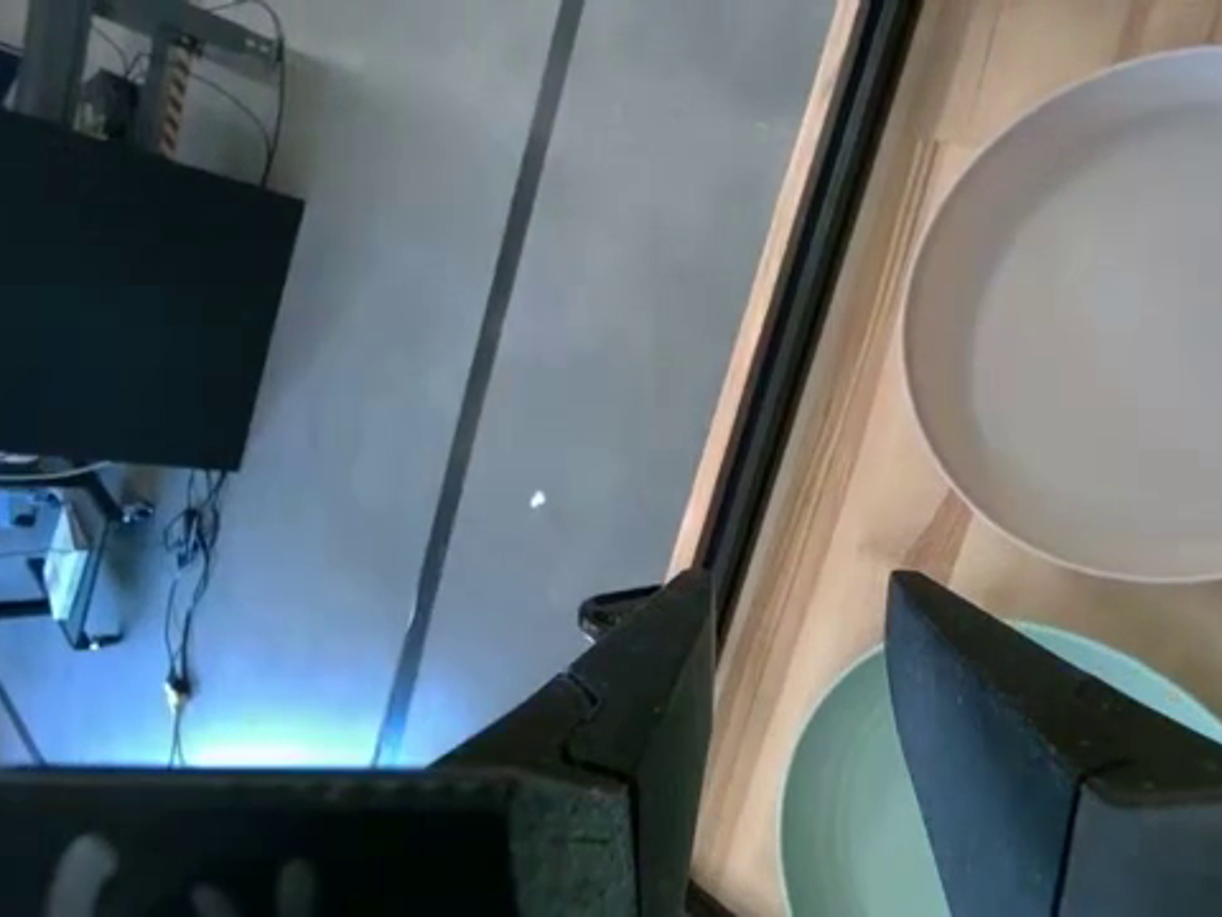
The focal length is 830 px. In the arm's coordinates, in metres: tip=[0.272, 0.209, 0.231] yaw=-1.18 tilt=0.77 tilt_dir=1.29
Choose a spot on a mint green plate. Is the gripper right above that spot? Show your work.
Mint green plate: at (859, 857)
Spot straight below the gripper: (1154, 571)
Offset right in the image ≈ -0.122 m
Offset up in the image ≈ -0.124 m
Image right, in the arm's axes = (cos(yaw), sin(yaw)) = (cos(-1.18), sin(-1.18)) = (0.381, -0.925)
Image up, in the arm's axes = (-sin(yaw), cos(yaw)) = (0.925, 0.381)
Move = offset right × image right + offset up × image up = -0.122 × (0.381, -0.925) + (-0.124) × (0.925, 0.381) = (-0.161, 0.066) m
Target = tip + move = (0.272, 0.209) + (-0.161, 0.066) = (0.111, 0.275) m
Length of the move = √((-0.161)² + 0.066²) = 0.174 m
Lined up (within 0.02 m)? 0.174 ≥ 0.02, so no
